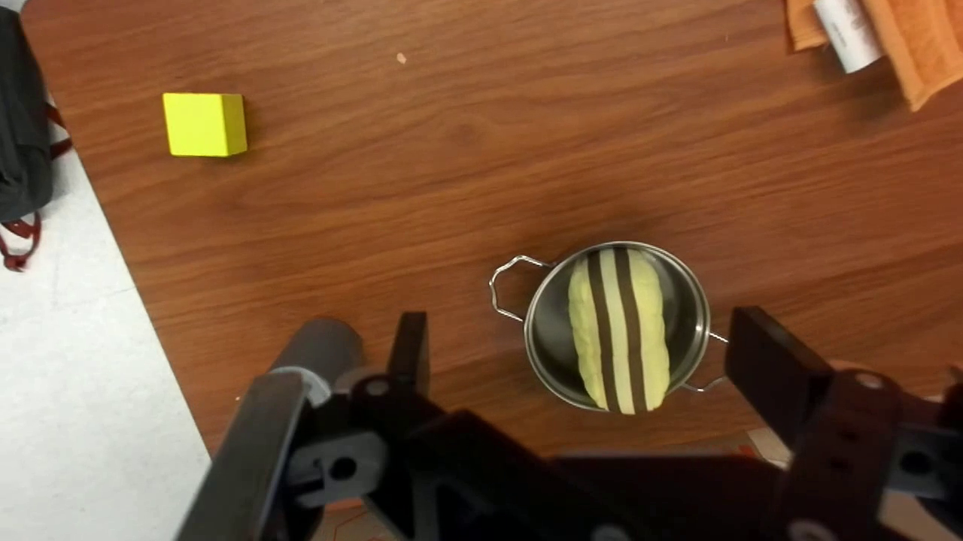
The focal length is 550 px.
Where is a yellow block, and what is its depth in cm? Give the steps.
Location: (202, 115)
Opposite edges: (205, 94), (205, 155)
Apparent span = 155 − 94 = 61 px
True span ≈ 3.0 cm
Distance = focal length × true span / apparent span = 550 × 3.0 / 61 = 27.0 cm
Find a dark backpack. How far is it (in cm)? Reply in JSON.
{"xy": [25, 110], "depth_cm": 98.7}
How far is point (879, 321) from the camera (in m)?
0.33
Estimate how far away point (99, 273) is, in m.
1.16
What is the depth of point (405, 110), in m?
0.30
